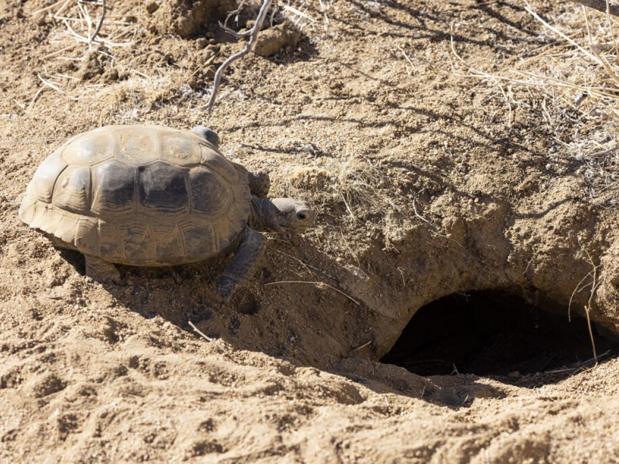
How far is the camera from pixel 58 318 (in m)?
4.24

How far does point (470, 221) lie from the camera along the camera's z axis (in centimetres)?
568

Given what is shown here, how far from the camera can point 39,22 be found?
7.48m

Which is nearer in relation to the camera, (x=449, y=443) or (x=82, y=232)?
(x=449, y=443)

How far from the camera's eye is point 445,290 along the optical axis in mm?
5838

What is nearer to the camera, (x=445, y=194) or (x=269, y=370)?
(x=269, y=370)

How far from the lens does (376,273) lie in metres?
5.47

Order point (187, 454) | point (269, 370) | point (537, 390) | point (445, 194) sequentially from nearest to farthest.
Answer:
point (187, 454) → point (269, 370) → point (537, 390) → point (445, 194)

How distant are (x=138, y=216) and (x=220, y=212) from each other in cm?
58

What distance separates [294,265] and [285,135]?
1.48 meters

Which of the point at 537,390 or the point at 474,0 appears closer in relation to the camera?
the point at 537,390

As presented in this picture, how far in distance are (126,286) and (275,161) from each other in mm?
1890

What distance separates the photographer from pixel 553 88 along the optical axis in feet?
20.9

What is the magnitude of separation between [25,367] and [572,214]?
4630mm

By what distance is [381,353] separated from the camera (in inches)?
210

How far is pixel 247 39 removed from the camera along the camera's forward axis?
6.90 m

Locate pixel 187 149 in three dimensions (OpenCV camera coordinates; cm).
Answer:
(-89, -60, 453)

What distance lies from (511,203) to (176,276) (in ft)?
10.3

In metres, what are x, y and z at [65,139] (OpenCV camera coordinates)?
(-2.36, -0.89, 5.99)

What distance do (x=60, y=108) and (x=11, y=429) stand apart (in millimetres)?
3923

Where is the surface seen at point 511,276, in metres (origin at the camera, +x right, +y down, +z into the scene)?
(1.86, 0.41, 5.74)

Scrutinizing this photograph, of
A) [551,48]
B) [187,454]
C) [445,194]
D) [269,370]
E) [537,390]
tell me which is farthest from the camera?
[551,48]

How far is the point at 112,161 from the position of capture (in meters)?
4.31
